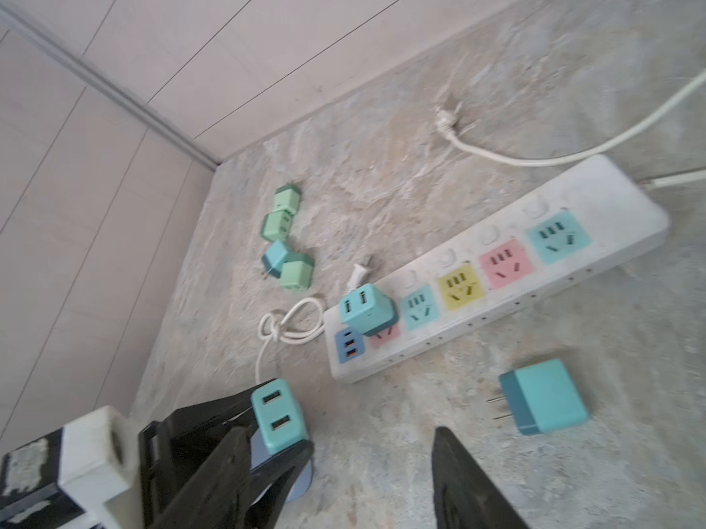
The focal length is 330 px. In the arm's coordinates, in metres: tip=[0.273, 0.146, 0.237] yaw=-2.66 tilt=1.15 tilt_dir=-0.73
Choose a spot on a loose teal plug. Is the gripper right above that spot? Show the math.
Loose teal plug: pixel (543, 395)
Going straight down, the gripper lands at: (524, 466)
Gap right in the picture ≈ 0.030 m
Gap up in the picture ≈ 0.040 m
Picture right, in the arm's axes = (cos(yaw), sin(yaw)) = (cos(-2.66), sin(-2.66)) = (-0.886, -0.463)
Picture up, in the arm's axes = (-sin(yaw), cos(yaw)) = (0.463, -0.886)
Move = gap right * picture right + gap up * picture up = 0.030 * (-0.886, -0.463) + 0.040 * (0.463, -0.886) = (-0.008, -0.049) m
Target = tip + move = (0.273, 0.146) + (-0.008, -0.049) = (0.265, 0.097) m
Length of the move = sqrt((-0.008)^2 + (-0.049)^2) = 0.050 m
Lined up (within 0.02 m)? 0.050 >= 0.02, so no
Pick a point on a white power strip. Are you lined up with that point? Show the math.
White power strip: pixel (599, 188)
Going straight down, the gripper lands at: (524, 466)
Gap right in the picture ≈ 0.111 m
Gap up in the picture ≈ 0.176 m
Picture right, in the arm's axes = (cos(yaw), sin(yaw)) = (cos(-2.66), sin(-2.66)) = (-0.886, -0.463)
Picture up, in the arm's axes = (-sin(yaw), cos(yaw)) = (0.463, -0.886)
Move = gap right * picture right + gap up * picture up = 0.111 * (-0.886, -0.463) + 0.176 * (0.463, -0.886) = (-0.017, -0.207) m
Target = tip + move = (0.273, 0.146) + (-0.017, -0.207) = (0.256, -0.061) m
Length of the move = sqrt((-0.017)^2 + (-0.207)^2) = 0.208 m
Lined up (within 0.02 m)? 0.208 >= 0.02, so no
